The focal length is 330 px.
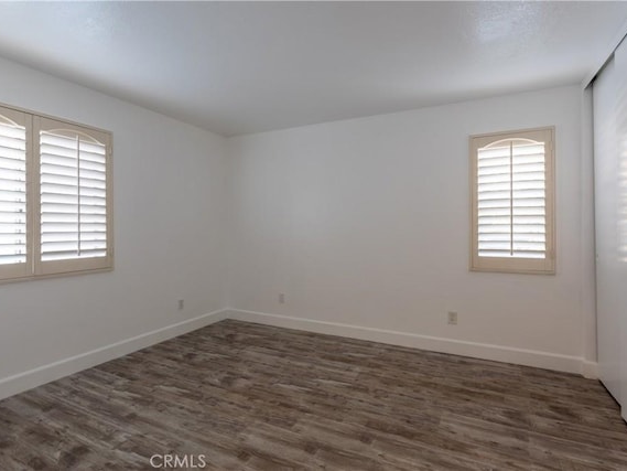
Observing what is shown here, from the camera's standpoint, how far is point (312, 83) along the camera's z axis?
305cm

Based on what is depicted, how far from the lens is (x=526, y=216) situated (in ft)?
10.6

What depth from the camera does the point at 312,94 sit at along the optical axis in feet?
10.9

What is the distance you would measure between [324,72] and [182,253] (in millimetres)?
2758

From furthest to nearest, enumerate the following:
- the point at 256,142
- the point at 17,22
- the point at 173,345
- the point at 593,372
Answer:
the point at 256,142 > the point at 173,345 > the point at 593,372 > the point at 17,22

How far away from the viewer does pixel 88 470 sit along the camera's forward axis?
1823 millimetres

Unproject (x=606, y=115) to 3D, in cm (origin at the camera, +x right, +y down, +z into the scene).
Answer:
(231, -95, 267)

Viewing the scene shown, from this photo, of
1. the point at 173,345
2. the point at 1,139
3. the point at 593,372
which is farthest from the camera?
the point at 173,345

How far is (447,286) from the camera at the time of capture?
3598mm

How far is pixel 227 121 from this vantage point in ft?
13.7

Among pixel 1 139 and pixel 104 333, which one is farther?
pixel 104 333

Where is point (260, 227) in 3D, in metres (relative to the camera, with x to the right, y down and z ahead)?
(-0.75, -0.11, 4.70)

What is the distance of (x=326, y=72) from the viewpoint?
9.32 ft

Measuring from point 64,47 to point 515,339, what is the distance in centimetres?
460

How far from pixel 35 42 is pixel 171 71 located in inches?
35.6

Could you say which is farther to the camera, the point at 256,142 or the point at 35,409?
the point at 256,142

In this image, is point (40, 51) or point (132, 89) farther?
point (132, 89)

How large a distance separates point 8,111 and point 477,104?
4208 millimetres

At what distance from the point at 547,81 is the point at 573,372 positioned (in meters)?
2.65

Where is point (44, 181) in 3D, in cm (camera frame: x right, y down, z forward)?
(-230, -46, 281)

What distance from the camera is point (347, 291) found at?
412 centimetres

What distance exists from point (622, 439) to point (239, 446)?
2.40 metres

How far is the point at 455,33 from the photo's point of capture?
230 cm
